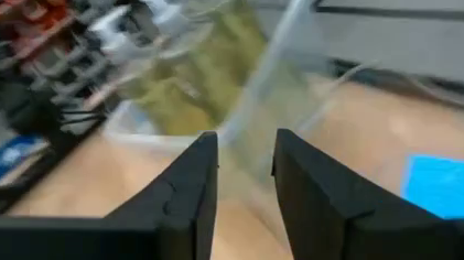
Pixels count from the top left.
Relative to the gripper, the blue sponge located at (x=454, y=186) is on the right.
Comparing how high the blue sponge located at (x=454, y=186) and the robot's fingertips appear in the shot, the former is lower.
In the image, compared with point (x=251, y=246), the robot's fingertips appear higher.
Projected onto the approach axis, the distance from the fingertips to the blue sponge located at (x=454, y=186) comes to 122 millimeters.
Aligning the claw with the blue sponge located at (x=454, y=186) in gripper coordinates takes 171 millimeters to the right and 106 millimeters down.
